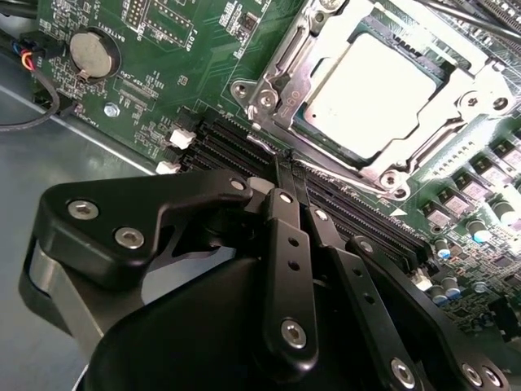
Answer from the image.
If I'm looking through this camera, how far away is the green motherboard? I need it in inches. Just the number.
5.6
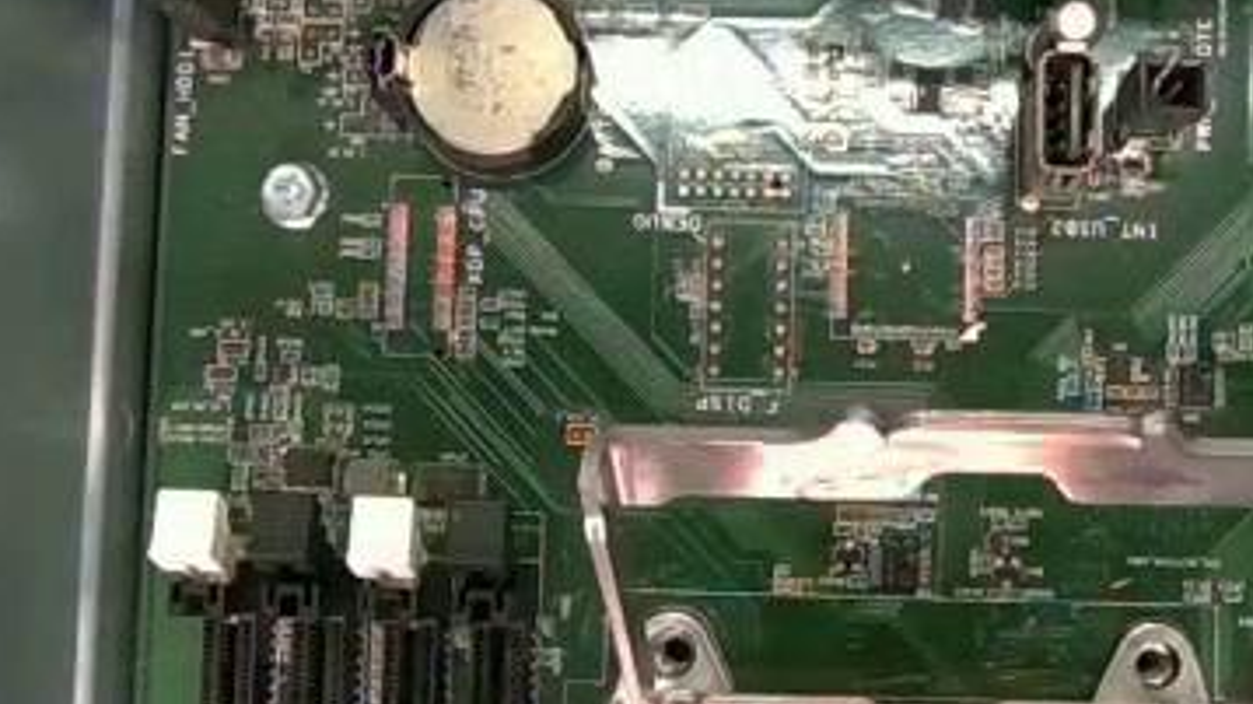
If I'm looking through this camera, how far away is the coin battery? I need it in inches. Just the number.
6.2
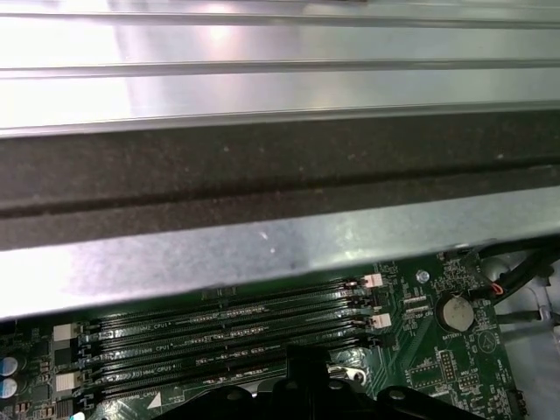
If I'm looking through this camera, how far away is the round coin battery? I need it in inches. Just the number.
7.8
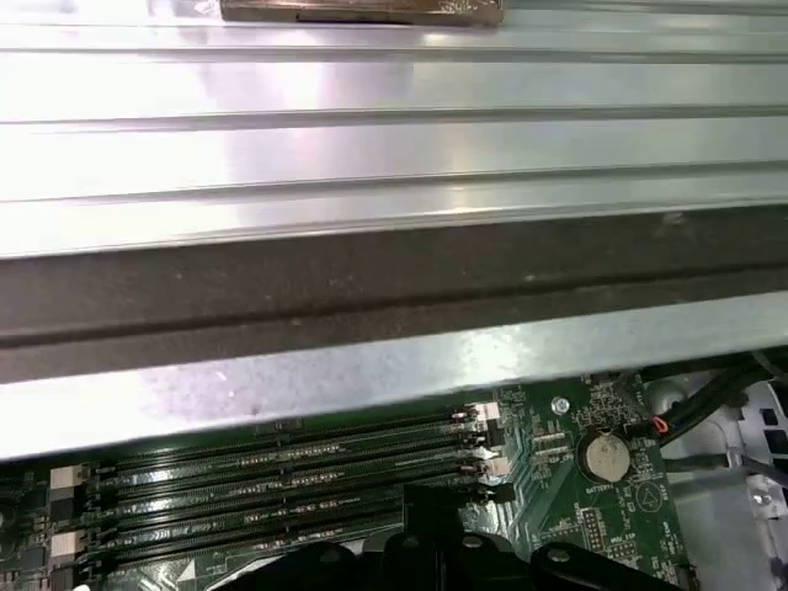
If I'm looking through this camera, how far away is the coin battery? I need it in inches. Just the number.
8.0
